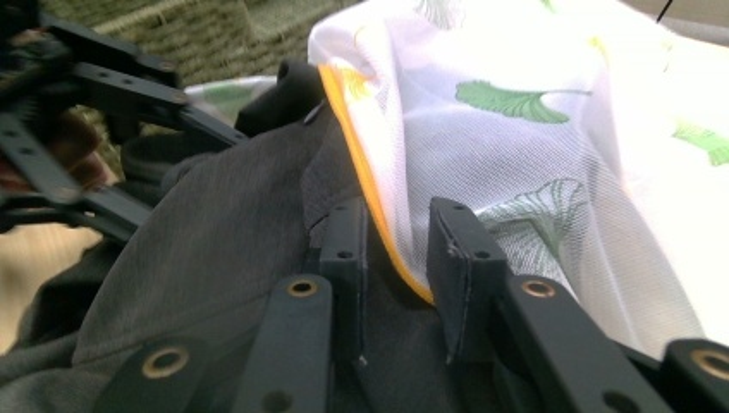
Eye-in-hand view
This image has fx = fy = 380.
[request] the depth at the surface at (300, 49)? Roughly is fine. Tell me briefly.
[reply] About 33 centimeters from the camera.
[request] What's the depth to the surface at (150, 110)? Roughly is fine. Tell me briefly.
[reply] Estimated at 19 centimeters.
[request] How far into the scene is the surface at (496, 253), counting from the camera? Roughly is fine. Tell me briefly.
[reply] 8 centimeters, roughly.
